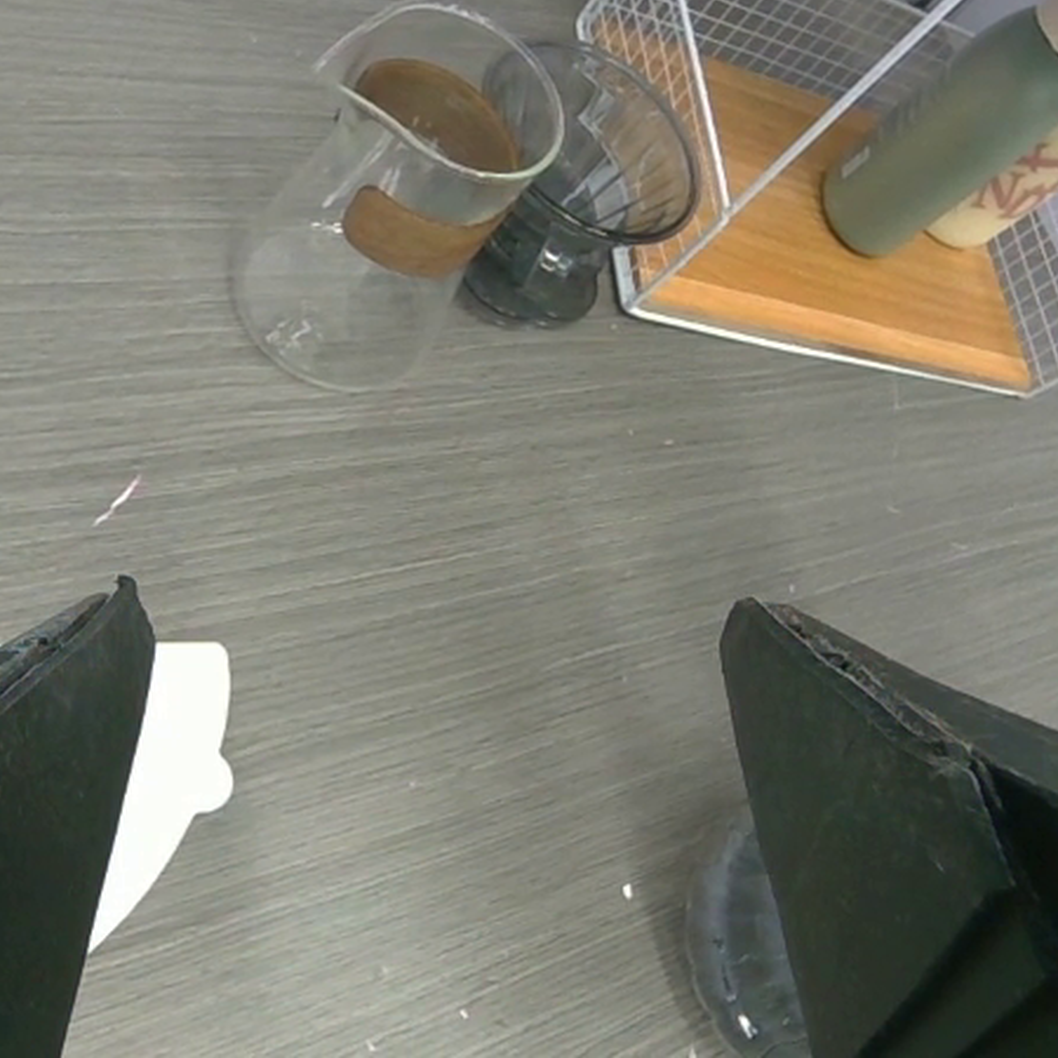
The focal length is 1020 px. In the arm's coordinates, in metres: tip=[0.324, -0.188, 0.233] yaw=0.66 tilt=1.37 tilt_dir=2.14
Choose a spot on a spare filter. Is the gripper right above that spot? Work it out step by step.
Spare filter: pixel (172, 753)
Going straight down, the gripper lands at: (164, 834)
Error right in the picture ≈ -0.001 m
Error up in the picture ≈ 0.026 m
Picture right, in the arm's axes = (cos(yaw), sin(yaw)) = (cos(0.66), sin(0.66)) = (0.790, 0.613)
Picture up, in the arm's axes = (-sin(yaw), cos(yaw)) = (-0.613, 0.790)
Move = error right * picture right + error up * picture up = -0.001 * (0.790, 0.613) + 0.026 * (-0.613, 0.790) = (-0.017, 0.020) m
Goal = tip + move = (0.324, -0.188) + (-0.017, 0.020) = (0.307, -0.168) m
Length of the move = sqrt((-0.017)^2 + 0.020^2) = 0.026 m
Lined up (within 0.02 m)? 0.026 >= 0.02, so no
